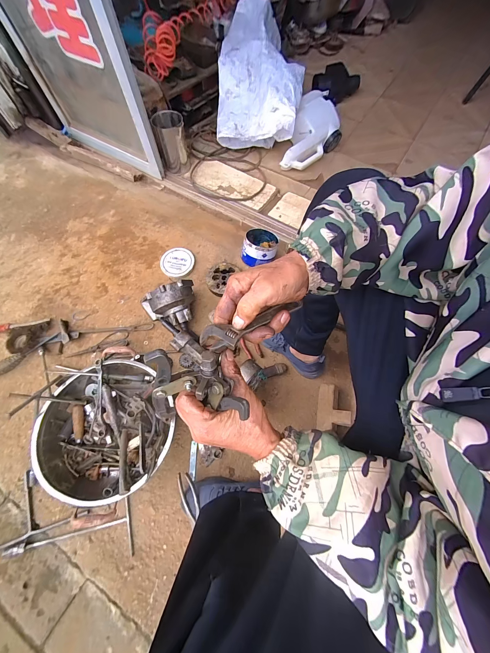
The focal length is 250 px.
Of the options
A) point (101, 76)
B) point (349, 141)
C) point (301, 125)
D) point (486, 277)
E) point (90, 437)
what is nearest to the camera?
point (486, 277)

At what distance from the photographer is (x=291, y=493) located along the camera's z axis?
273 mm

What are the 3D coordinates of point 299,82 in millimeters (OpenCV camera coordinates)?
(281, -1260, 1299)

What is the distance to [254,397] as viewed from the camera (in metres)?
0.306

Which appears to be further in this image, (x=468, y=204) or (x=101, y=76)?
(x=101, y=76)

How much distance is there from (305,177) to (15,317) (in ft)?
4.587

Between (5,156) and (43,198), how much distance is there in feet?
1.531

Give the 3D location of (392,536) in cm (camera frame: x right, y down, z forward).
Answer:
(14.7, 20.9, 25.0)

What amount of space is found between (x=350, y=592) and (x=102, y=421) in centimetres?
60.3

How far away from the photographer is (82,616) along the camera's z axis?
56.9 cm

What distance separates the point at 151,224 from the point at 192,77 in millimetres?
1019

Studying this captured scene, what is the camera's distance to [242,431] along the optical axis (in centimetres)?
29.2

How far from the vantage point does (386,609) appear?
0.234 metres

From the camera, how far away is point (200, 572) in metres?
0.324

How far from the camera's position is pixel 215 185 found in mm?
1266

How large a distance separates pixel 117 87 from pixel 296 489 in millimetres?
1489

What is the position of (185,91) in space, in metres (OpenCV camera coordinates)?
(-0.327, -1.302, 1.388)

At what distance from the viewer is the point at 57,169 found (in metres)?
1.212

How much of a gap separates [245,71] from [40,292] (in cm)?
152.7

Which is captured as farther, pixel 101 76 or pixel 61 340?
pixel 101 76

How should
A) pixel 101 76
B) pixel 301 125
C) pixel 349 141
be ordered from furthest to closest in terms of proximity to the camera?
1. pixel 349 141
2. pixel 301 125
3. pixel 101 76

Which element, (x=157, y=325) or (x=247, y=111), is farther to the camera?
(x=247, y=111)

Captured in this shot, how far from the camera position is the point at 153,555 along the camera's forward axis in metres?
0.615
